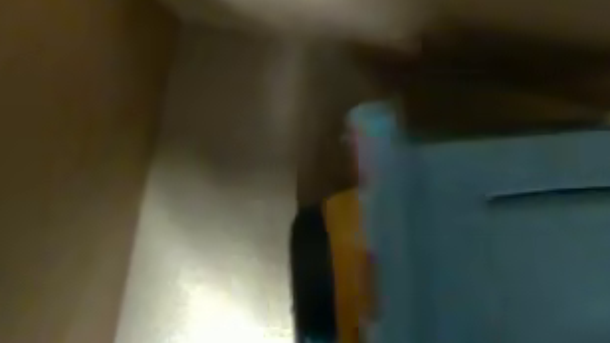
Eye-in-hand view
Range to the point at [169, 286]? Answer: Its depth is about 0.142 meters.
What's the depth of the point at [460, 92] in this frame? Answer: 0.134 meters from the camera.
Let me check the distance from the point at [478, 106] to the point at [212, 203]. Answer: About 0.060 meters.
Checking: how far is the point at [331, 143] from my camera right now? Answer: The depth is 0.138 meters.
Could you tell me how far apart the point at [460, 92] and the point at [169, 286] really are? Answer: It's about 0.075 meters.
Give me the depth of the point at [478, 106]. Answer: 0.134 meters or so.
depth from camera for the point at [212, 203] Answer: It's roughly 0.140 meters from the lens.
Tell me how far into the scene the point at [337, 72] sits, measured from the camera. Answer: Close to 0.137 meters.
